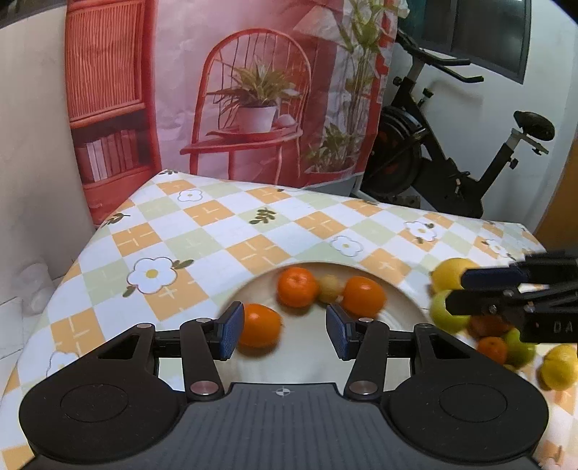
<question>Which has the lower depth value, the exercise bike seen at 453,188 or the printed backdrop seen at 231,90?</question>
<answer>printed backdrop</answer>
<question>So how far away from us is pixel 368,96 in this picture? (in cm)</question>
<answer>102.7</answer>
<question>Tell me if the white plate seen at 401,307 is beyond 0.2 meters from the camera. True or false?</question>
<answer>True</answer>
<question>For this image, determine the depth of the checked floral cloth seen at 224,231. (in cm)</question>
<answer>33.7</answer>
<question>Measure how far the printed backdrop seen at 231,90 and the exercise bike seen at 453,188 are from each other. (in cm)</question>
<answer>105.5</answer>
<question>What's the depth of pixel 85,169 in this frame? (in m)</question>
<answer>0.492</answer>
